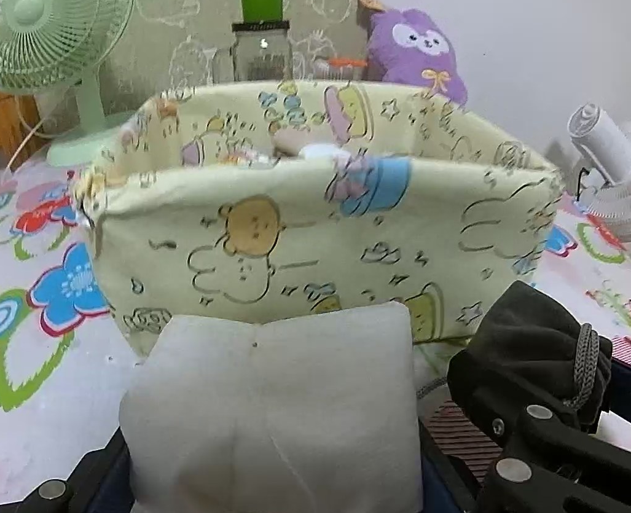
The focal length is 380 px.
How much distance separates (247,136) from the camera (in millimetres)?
244

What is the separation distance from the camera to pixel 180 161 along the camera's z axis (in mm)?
241

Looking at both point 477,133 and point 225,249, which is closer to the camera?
point 225,249

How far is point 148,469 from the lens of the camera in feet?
0.240

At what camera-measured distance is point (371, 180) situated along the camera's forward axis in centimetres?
11.9

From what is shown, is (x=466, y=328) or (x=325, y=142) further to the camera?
(x=325, y=142)

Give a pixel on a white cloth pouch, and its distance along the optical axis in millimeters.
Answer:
[277, 408], 87 millimeters

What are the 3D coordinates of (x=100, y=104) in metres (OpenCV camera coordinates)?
(-0.277, -0.217, 0.420)

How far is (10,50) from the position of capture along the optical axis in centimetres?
25.3

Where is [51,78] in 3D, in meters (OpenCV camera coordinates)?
(-0.276, -0.211, 0.308)

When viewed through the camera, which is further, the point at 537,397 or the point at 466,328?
the point at 466,328

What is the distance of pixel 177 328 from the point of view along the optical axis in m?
0.115

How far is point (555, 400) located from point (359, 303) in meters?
0.089

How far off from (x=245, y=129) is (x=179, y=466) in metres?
0.216

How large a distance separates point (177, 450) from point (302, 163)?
0.087m

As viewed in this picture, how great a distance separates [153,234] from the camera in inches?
4.43

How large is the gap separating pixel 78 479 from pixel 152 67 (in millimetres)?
600

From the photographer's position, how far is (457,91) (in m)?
0.484

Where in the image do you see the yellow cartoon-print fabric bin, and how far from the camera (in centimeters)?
(317,247), 13.3 centimeters
